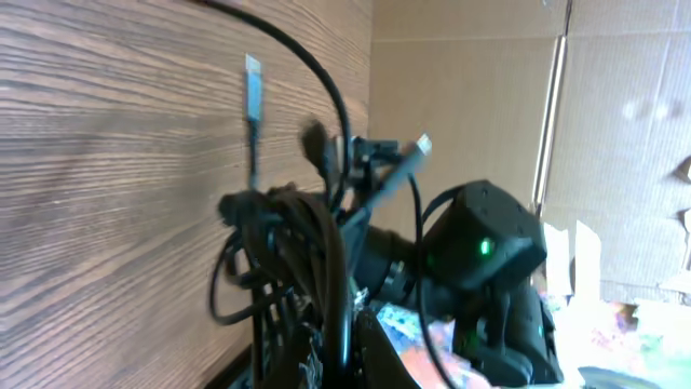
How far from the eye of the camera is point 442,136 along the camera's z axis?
0.897 metres

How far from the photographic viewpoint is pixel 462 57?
0.850 meters

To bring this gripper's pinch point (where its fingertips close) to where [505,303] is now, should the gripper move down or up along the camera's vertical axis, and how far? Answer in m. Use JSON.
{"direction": "down", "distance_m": 0.048}

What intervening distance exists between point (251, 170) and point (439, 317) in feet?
0.974

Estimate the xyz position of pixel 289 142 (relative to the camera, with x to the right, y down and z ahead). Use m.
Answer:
(-0.089, -0.083, 0.550)

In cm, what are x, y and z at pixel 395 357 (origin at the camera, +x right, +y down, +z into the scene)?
(0.9, 3.0, 6.5)

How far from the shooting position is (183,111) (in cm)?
34.1

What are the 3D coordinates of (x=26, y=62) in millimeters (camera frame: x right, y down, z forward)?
(-201, -83, 218)

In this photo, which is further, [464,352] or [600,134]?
[600,134]

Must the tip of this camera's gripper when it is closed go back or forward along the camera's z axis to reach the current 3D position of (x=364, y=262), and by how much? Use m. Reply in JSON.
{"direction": "forward", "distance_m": 0.173}

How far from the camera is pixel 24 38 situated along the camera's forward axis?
0.709 ft

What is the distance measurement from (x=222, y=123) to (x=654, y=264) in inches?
37.50

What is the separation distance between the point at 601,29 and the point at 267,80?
0.741 meters

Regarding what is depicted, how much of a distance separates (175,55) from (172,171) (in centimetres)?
10.8

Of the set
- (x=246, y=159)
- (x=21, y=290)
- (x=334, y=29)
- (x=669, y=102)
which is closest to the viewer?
(x=21, y=290)

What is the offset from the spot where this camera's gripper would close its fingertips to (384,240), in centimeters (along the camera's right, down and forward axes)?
(3.1, 0.2, 18.2)

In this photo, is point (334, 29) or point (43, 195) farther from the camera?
point (334, 29)

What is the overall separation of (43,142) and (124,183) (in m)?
0.066

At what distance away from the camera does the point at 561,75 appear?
2.584 ft

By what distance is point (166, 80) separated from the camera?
31.9cm

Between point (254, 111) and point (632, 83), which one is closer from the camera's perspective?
point (254, 111)

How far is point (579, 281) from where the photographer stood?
0.845 meters

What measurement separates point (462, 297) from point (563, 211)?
703 mm

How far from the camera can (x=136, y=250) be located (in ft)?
1.005

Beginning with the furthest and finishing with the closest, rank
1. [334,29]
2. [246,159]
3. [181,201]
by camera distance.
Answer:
1. [334,29]
2. [246,159]
3. [181,201]

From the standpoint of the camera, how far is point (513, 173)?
857 millimetres

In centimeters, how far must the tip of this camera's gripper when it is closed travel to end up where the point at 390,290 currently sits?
18.6
